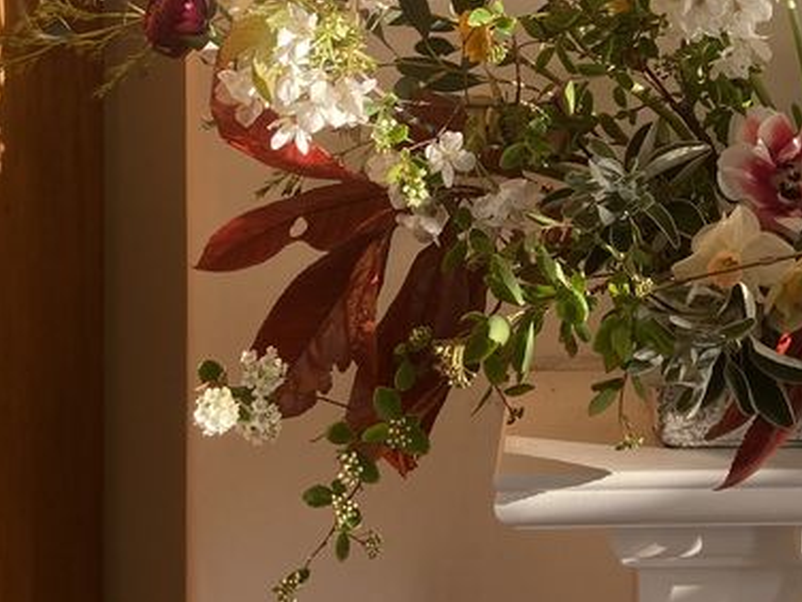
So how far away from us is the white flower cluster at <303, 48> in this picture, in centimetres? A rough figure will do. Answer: Roughly 109 centimetres from the viewpoint.
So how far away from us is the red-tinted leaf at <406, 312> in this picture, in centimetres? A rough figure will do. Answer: Roughly 118 centimetres from the viewpoint.
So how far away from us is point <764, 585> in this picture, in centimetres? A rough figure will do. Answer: Roughly 121 centimetres from the viewpoint.
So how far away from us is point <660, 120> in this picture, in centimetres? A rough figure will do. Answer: Roughly 117 centimetres from the viewpoint.
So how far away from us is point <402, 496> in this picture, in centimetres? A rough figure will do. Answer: Roughly 133 centimetres from the viewpoint.
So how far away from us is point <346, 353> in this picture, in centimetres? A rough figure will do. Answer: Roughly 118 centimetres from the viewpoint.
